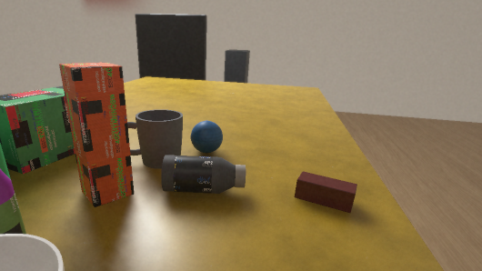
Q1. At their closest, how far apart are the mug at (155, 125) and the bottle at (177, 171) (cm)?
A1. roughly 4 cm

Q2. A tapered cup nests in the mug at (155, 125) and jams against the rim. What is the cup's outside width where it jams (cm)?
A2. roughly 7 cm

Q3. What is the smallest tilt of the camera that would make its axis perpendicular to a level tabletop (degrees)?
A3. roughly 72°

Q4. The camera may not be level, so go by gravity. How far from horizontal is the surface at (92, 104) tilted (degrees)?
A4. roughly 90°

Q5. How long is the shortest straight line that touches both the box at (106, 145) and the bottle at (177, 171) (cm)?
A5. roughly 4 cm

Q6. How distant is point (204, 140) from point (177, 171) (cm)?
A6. roughly 13 cm

